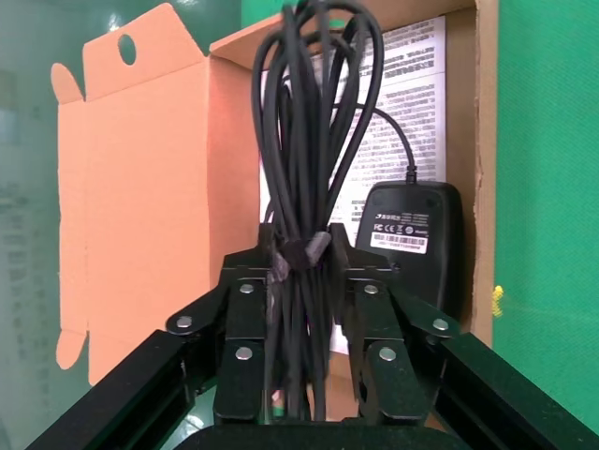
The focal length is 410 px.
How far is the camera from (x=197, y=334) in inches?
4.09

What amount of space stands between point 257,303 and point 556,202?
0.150 metres

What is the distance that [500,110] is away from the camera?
0.652 ft

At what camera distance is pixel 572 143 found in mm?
183

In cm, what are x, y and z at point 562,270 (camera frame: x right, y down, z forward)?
(11.8, 2.1, 18.9)

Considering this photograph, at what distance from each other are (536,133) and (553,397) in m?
0.123

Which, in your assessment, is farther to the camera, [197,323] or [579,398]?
[579,398]

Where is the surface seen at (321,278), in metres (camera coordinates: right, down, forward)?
(0.008, 0.021, 0.155)

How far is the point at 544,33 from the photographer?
186 millimetres

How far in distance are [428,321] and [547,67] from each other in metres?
0.143

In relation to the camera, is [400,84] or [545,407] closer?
[545,407]

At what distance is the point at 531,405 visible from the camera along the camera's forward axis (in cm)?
8.5

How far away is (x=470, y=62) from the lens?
0.667 ft

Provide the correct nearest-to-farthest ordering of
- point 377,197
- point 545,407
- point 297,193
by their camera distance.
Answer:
point 545,407
point 297,193
point 377,197

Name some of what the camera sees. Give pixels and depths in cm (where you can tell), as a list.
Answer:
- small black oval mouse [410, 239]: 20.0 cm
- thin black data cable [313, 130]

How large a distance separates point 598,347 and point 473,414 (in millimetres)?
127

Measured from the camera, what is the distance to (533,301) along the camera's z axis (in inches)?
7.73

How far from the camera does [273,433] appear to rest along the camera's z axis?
2.70 inches
